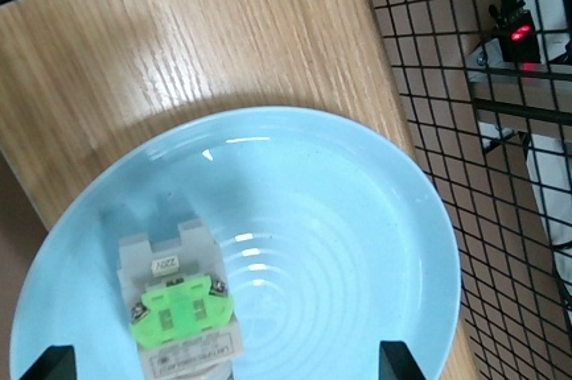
(1) Could you estimate how far the plate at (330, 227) is from the fingertips of the gripper?
[A] 7.8 centimeters
[B] 13.7 centimeters
Solution: [A]
